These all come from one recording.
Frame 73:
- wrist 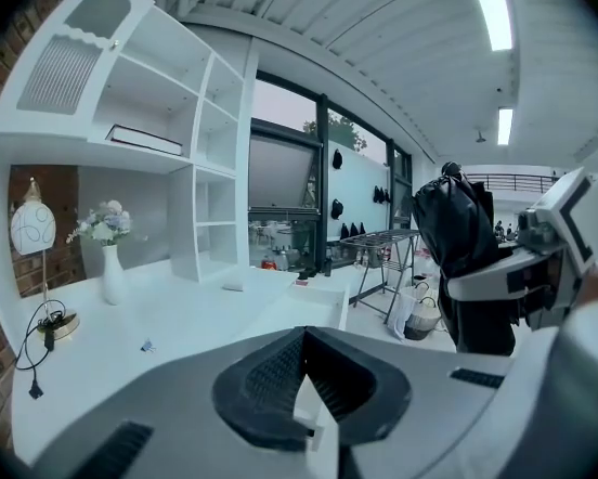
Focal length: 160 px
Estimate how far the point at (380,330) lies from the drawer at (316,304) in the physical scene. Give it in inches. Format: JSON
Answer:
{"result_in": 42.2}
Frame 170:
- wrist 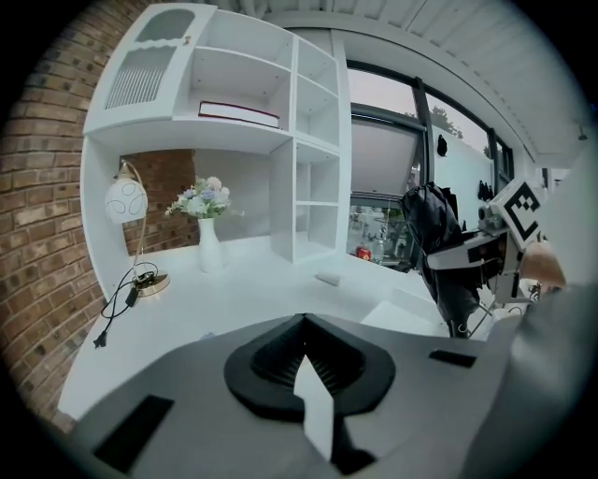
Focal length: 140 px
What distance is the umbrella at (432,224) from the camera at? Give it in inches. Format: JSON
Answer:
{"result_in": 5.8}
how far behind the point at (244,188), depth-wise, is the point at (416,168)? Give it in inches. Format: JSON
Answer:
{"result_in": 8.2}
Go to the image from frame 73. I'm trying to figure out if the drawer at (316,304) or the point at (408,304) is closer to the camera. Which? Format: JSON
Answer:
{"result": "drawer at (316,304)"}
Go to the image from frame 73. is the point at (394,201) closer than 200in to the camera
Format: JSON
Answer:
{"result": true}
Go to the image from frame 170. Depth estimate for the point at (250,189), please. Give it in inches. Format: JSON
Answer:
{"result_in": 35.4}
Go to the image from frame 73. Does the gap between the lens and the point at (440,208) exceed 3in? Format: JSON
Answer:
{"result": true}
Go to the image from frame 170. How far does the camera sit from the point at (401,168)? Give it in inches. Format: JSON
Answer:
{"result_in": 45.3}
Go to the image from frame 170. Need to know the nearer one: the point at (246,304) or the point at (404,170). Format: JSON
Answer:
{"result": "point at (246,304)"}
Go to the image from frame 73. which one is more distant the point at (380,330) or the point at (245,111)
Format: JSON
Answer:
{"result": "point at (380,330)"}
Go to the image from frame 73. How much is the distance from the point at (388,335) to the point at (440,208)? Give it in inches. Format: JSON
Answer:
{"result_in": 61.4}
